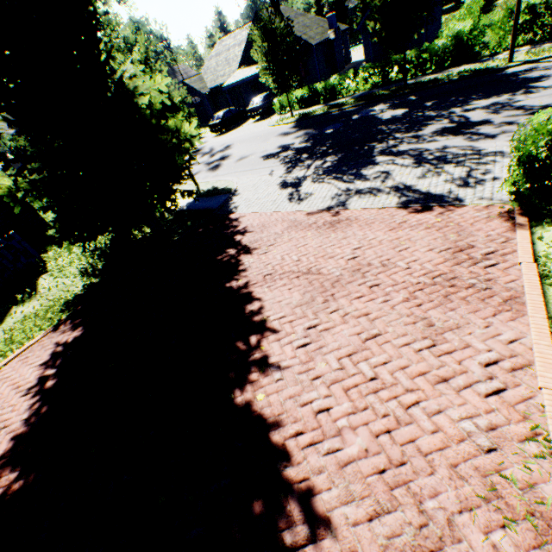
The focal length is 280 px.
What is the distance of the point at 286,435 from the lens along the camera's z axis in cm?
345

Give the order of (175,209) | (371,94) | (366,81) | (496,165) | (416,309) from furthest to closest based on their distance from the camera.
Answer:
1. (366,81)
2. (371,94)
3. (175,209)
4. (496,165)
5. (416,309)

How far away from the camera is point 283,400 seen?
3.85 metres

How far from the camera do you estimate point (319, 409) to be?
11.8 ft

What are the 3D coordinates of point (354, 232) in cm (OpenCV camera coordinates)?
(208, -115, 726)

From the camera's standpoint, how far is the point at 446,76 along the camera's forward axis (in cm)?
1561

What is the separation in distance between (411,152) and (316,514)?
1093 centimetres

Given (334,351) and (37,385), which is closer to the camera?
(334,351)

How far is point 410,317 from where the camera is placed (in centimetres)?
444

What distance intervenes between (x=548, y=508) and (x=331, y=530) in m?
1.84

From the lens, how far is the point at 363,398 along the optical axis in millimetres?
3570

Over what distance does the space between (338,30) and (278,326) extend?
38.4 metres

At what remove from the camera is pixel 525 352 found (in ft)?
11.4

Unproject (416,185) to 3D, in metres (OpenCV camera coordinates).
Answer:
(4.14, -2.66, 8.15)

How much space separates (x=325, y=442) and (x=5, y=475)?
4.86 metres

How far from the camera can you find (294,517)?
277cm

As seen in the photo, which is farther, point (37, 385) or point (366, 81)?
point (366, 81)

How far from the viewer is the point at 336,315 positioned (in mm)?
4941

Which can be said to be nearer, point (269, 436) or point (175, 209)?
point (269, 436)

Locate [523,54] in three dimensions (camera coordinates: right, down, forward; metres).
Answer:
(12.43, -11.13, 13.88)

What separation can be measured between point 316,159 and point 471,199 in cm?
746

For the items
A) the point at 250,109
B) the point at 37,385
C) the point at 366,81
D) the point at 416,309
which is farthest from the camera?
the point at 250,109

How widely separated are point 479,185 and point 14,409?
11.5m
